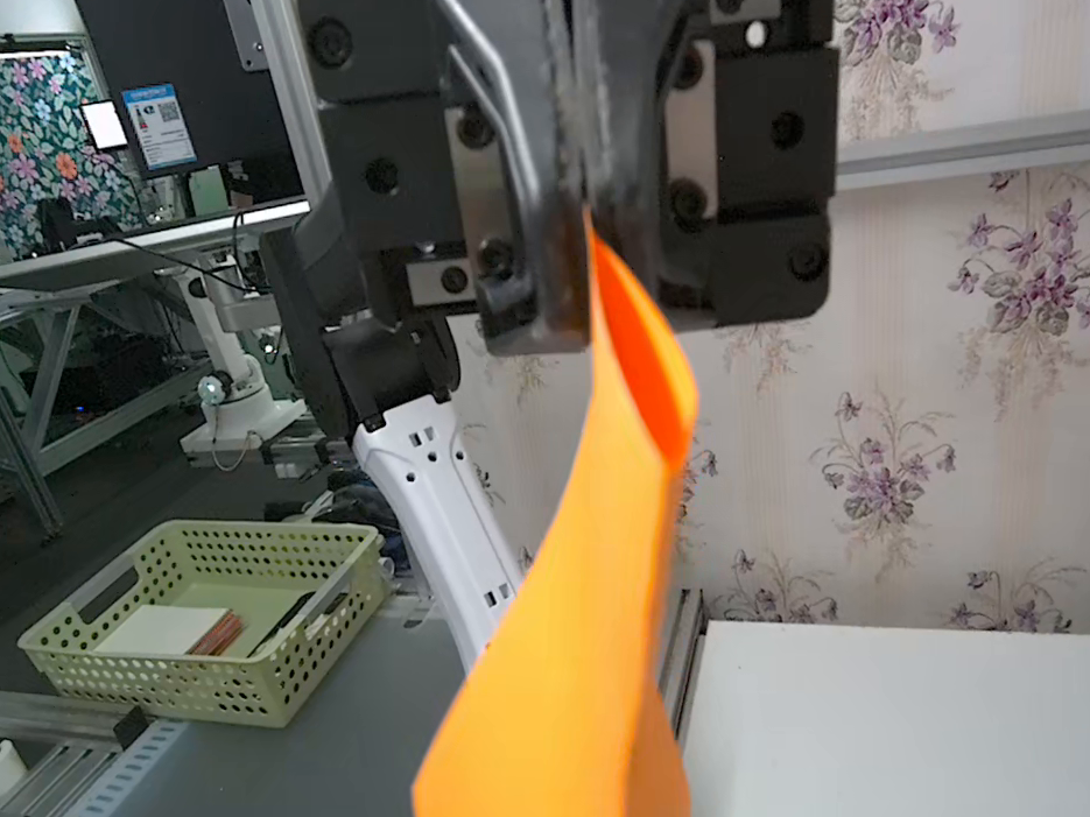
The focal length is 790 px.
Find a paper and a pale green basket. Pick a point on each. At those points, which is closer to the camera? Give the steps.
Paper: pixel (164, 142), depth ≈ 75.5 cm
Pale green basket: pixel (250, 569), depth ≈ 91.3 cm
Compare the depths: 75.5 < 91.3
Closer to the camera: paper
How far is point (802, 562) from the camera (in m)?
0.78
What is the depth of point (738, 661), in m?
0.71
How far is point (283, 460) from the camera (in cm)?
127.3
